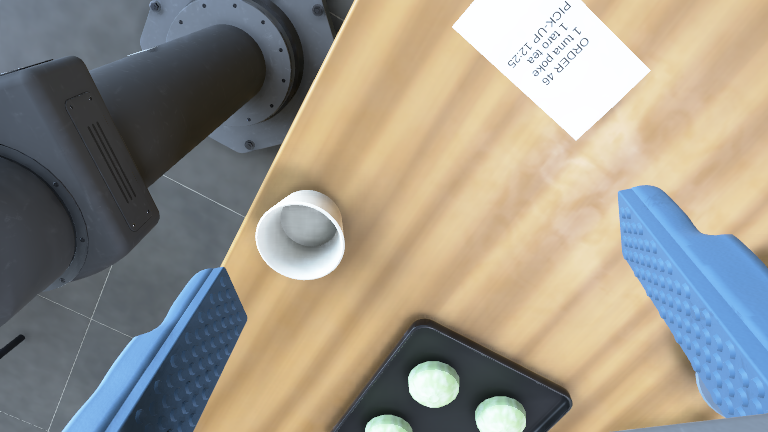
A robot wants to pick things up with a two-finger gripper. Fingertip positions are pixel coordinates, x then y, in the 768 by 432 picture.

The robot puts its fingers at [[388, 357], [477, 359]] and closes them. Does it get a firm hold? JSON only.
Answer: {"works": false, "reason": "slips"}

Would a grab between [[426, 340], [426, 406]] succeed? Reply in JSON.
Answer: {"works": true}

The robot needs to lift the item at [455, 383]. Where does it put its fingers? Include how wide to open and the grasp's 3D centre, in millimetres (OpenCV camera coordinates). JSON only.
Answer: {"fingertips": [[397, 374], [468, 375]], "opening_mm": 69, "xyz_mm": [48, 154, 523]}

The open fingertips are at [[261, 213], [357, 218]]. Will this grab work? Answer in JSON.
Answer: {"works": true}

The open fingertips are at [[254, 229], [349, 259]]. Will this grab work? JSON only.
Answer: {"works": true}

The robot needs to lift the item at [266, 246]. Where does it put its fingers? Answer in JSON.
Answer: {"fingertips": [[259, 199], [357, 240]]}

